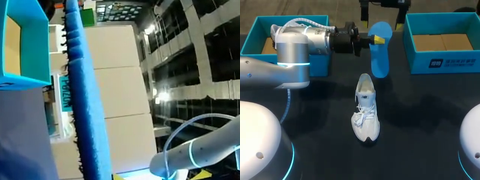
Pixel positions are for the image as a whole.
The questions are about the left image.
### I need to know if the spot at pixel column 202, row 67 is closer than 7.5 meters to the camera. Yes or no?
yes

### Depth check: which is nearer the camera, the spot at pixel column 118, row 10 or the spot at pixel column 101, row 47?
spot at pixel column 101, row 47

### The spot at pixel column 173, row 50 and the spot at pixel column 132, row 159: which is further from the camera?
spot at pixel column 173, row 50

### Which has the lower depth value, the spot at pixel column 45, row 119 or the spot at pixel column 190, row 93?
spot at pixel column 45, row 119

